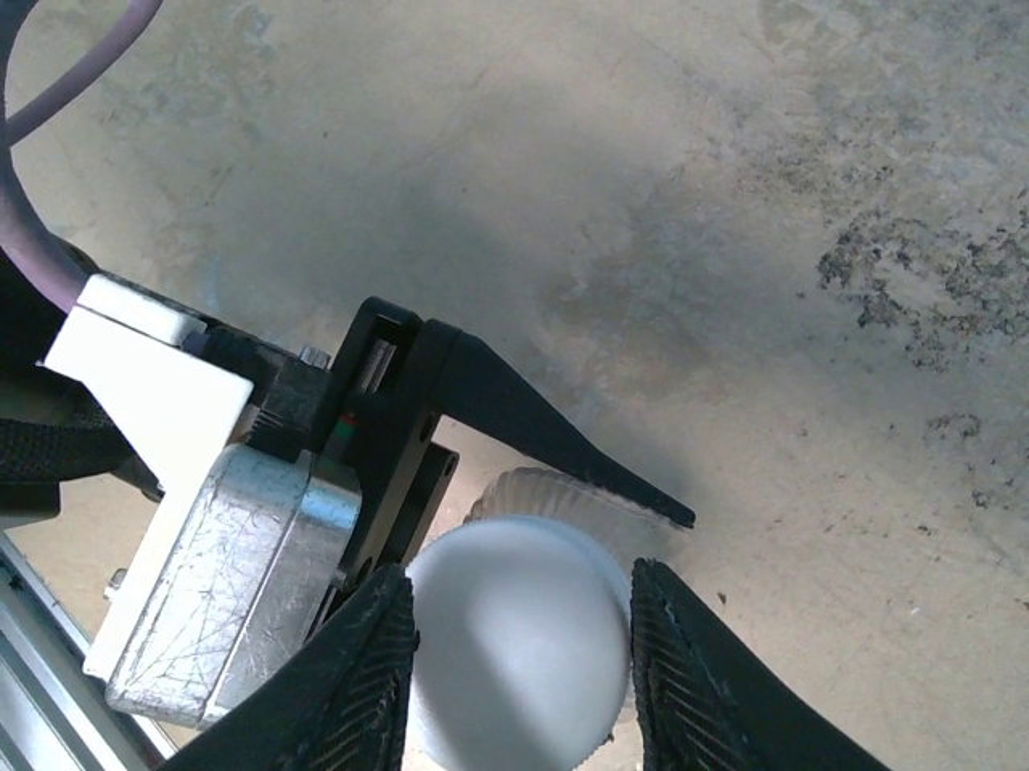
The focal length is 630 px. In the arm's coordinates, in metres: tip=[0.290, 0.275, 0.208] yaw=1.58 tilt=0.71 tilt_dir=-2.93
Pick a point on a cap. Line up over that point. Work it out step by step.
Cap: pixel (515, 651)
Spot straight below the gripper: (532, 591)
Offset right in the picture ~ -0.003 m
Offset up in the picture ~ -0.009 m
Picture right, in the arm's axes = (cos(yaw), sin(yaw)) = (cos(1.58), sin(1.58)) = (-0.009, 1.000)
Picture up, in the arm's axes = (-sin(yaw), cos(yaw)) = (-1.000, -0.009)
Move = offset right * picture right + offset up * picture up = -0.003 * (-0.009, 1.000) + (-0.009) * (-1.000, -0.009) = (0.009, -0.003) m
Goal = tip + move = (0.290, 0.275) + (0.009, -0.003) = (0.299, 0.272) m
Length of the move = sqrt(0.009**2 + (-0.003)**2) = 0.009 m
Lined up before moving (within 0.02 m)? 0.009 < 0.02, so yes
